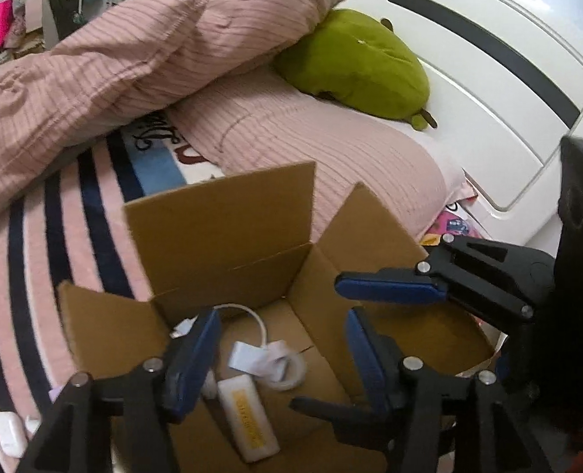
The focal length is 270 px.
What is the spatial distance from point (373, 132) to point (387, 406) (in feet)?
1.408

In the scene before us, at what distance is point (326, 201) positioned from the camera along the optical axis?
1.025 feet

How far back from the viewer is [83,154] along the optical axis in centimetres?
34.6

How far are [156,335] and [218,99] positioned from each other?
39.9 cm

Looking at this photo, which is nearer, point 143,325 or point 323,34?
point 143,325

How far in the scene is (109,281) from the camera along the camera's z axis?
0.810 ft

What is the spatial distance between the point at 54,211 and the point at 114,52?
0.789 feet

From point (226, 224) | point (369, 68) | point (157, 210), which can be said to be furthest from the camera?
point (369, 68)

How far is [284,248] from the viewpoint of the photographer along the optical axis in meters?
0.208

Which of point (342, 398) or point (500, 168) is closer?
point (342, 398)

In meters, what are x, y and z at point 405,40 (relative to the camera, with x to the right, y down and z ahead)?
(0.272, -0.464, 0.465)

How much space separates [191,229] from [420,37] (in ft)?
2.119

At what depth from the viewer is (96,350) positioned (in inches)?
3.50

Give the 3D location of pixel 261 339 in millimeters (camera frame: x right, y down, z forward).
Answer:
(-30, 105, 259)

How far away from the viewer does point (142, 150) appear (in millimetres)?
386

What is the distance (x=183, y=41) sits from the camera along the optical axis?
27.9 cm

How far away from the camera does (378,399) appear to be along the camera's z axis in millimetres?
73

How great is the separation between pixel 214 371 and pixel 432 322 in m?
0.196

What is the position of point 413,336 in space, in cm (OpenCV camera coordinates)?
(8.5, 6.8, 16.2)

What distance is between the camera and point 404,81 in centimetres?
40.6

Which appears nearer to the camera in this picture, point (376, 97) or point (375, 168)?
point (375, 168)

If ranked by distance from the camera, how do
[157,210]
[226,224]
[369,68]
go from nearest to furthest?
[157,210] → [226,224] → [369,68]

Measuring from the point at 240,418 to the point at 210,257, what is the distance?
14.5 centimetres
